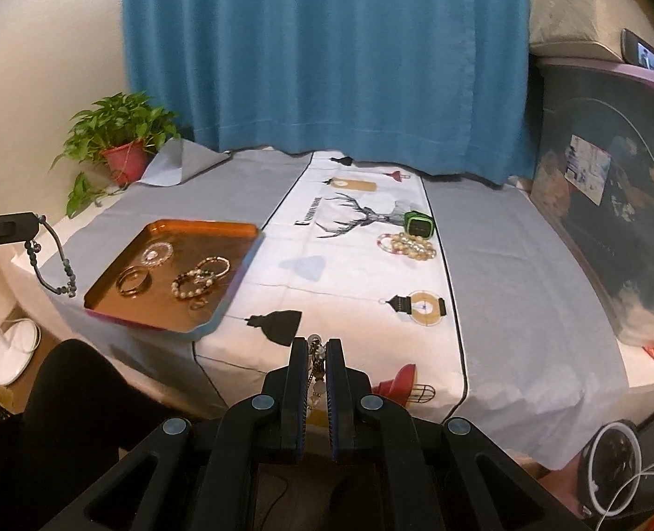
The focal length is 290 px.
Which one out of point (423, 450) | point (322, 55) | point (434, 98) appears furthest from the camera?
point (322, 55)

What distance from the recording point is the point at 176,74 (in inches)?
27.39

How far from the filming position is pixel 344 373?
0.319 ft

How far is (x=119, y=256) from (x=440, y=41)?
83.2 centimetres

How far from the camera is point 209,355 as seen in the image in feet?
1.03

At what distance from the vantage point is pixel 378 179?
0.71 m

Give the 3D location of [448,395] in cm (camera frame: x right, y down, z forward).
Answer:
(13.4, 14.0, 26.9)

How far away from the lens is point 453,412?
0.28 m

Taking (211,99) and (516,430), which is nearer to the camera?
(516,430)

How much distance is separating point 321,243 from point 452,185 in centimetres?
46.5

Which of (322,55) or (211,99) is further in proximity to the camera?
(211,99)

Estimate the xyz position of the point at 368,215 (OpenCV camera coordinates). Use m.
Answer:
(0.083, -0.099, 0.559)

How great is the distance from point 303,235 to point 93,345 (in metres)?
0.52

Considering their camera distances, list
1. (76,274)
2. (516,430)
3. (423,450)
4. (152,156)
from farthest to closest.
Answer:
1. (152,156)
2. (76,274)
3. (516,430)
4. (423,450)

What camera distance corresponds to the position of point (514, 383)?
265 millimetres

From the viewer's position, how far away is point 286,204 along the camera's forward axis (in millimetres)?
591

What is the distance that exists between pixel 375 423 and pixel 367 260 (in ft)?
1.24

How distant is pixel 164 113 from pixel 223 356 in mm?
744

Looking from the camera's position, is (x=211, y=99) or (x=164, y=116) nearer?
(x=164, y=116)

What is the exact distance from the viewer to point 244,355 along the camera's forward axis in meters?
0.31

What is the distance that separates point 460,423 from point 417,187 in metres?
0.69

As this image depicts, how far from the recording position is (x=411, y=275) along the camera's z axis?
416 millimetres

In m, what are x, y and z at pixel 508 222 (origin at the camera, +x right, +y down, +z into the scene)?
(0.425, -0.102, 0.570)
